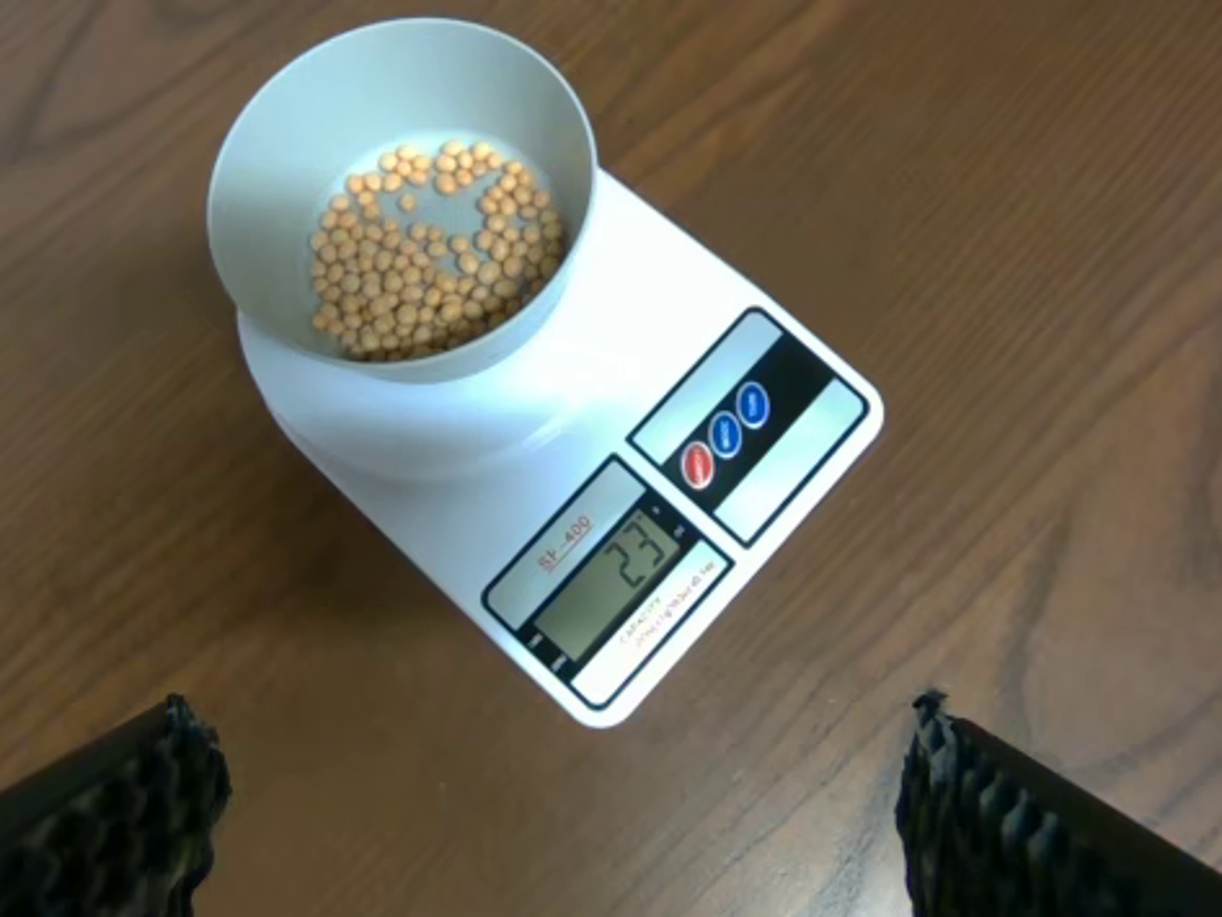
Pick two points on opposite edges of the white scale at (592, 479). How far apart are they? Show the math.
True size ≈ 15.1 cm
Opposite edges: (404, 550), (687, 235)
Apparent size = sqrt((687 - 404)^2 + (550 - 235)^2) = 423 px
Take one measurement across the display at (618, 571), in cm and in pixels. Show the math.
True size ≈ 5.1 cm
Opposite edges: (553, 643), (658, 528)
Apparent size = sqrt((658 - 553)^2 + (643 - 528)^2) = 156 px
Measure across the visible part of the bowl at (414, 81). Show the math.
True size ≈ 11.7 cm
Opposite edges: (222, 146), (580, 240)
Apparent size = sqrt((580 - 222)^2 + (240 - 146)^2) = 370 px
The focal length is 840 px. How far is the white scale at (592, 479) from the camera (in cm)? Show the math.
Depth = focal length * true size / apparent size = 840 * 15.1 / 423 = 30.0 cm
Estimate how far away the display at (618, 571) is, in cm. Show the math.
Depth = focal length * true size / apparent size = 840 * 5.1 / 156 = 27.5 cm
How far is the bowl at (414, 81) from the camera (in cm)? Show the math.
Depth = focal length * true size / apparent size = 840 * 11.7 / 370 = 26.6 cm
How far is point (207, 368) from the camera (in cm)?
33.6
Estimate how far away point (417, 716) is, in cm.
29.2
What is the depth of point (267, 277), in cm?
26.7
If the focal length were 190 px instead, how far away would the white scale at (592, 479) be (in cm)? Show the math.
Depth = focal length * true size / apparent size = 190 * 15.1 / 423 = 6.8 cm
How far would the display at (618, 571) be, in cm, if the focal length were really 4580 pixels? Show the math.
Depth = focal length * true size / apparent size = 4580 * 5.1 / 156 = 149.7 cm
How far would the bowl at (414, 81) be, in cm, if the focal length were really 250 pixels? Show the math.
Depth = focal length * true size / apparent size = 250 * 11.7 / 370 = 7.9 cm
